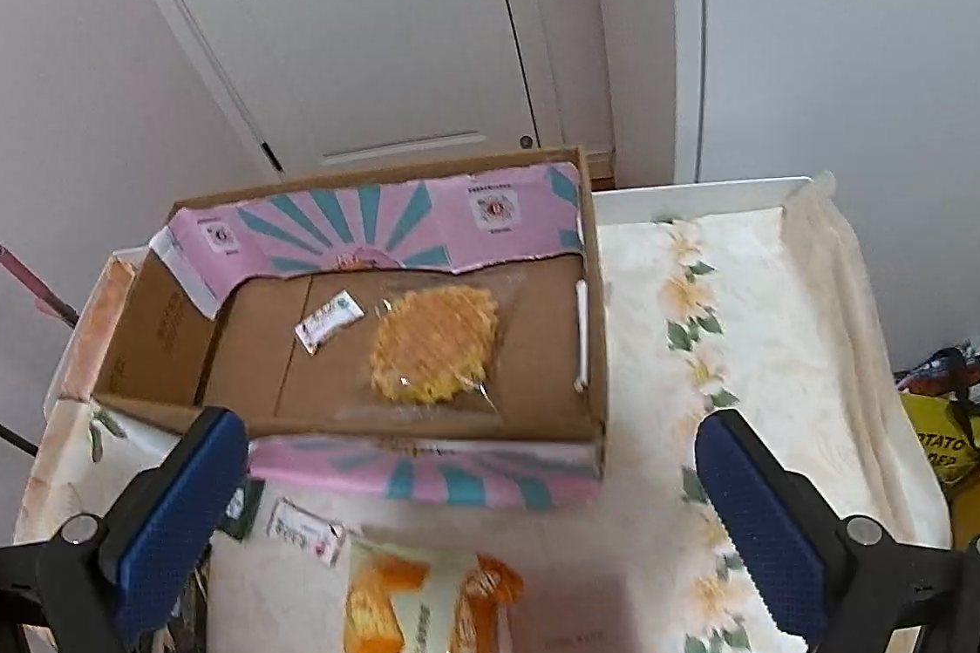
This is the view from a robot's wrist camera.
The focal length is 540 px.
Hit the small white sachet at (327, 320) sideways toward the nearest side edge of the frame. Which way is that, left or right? Left.
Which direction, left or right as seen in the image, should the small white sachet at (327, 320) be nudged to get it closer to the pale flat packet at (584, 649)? Right.
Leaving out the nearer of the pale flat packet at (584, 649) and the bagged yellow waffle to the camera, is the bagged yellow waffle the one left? Yes.
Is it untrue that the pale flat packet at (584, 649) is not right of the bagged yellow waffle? Yes.
